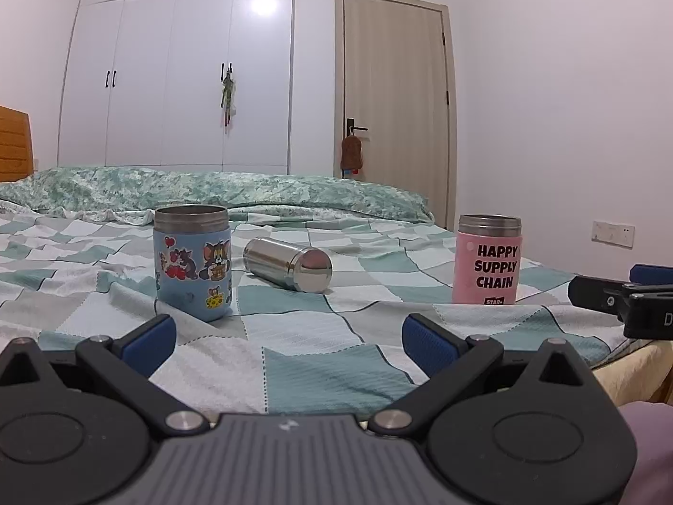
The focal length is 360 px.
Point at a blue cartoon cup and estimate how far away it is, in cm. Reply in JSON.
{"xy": [192, 262], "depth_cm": 33.3}
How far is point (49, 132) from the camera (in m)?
2.105
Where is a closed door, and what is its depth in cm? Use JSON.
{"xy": [396, 101], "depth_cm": 237.5}
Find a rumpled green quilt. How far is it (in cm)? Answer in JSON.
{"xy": [206, 187], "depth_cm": 122.1}
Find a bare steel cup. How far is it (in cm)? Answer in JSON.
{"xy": [287, 263], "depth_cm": 46.5}
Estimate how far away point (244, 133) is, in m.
2.328
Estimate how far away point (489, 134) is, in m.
2.047
